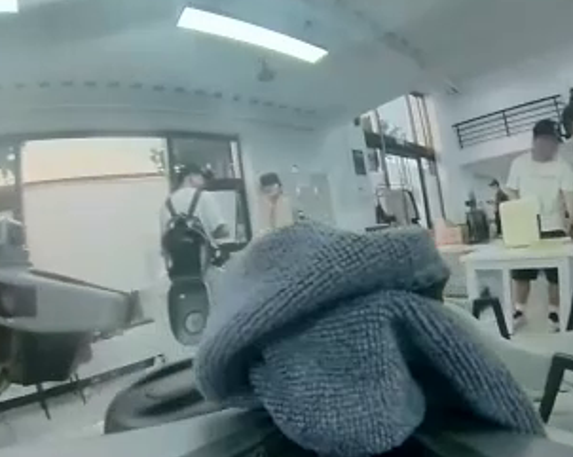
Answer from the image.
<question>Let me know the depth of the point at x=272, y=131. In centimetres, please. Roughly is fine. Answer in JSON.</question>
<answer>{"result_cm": 402}</answer>
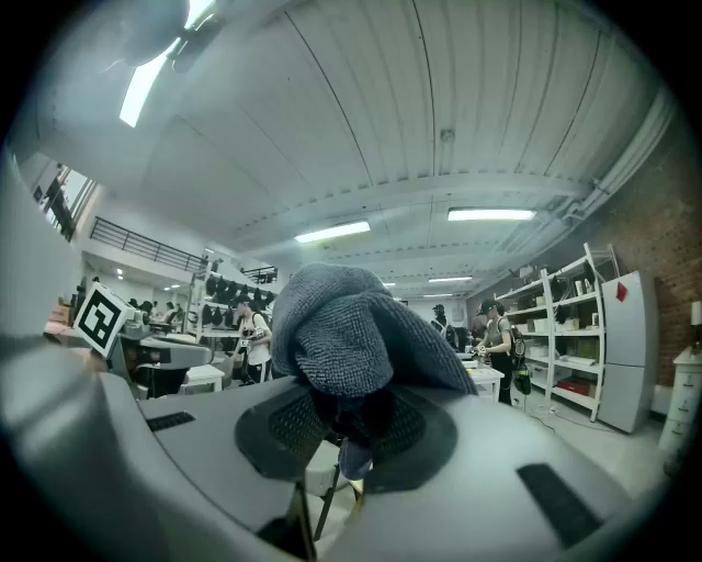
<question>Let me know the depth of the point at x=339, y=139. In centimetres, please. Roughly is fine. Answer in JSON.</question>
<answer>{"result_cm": 128}</answer>
